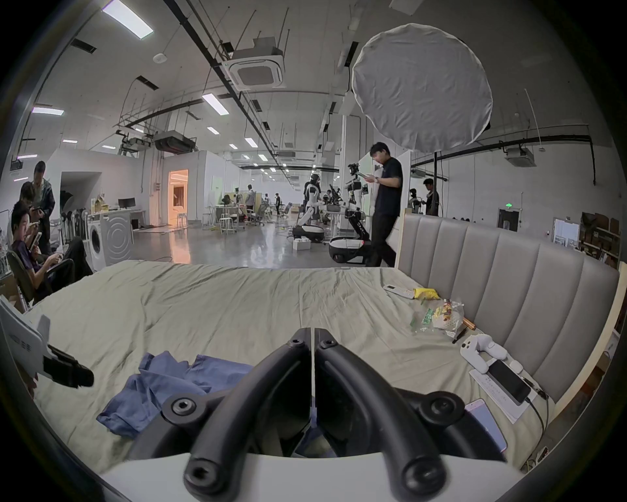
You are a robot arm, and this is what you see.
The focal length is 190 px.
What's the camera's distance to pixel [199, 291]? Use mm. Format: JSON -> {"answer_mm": 673}
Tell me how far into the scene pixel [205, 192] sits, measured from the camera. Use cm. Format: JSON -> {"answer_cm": 597.0}
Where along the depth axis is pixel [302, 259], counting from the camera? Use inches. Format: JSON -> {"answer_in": 118.0}
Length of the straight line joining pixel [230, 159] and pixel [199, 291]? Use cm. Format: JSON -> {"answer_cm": 798.7}
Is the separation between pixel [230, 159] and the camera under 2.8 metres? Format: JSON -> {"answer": false}
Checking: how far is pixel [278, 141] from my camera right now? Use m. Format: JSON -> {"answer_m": 7.152}
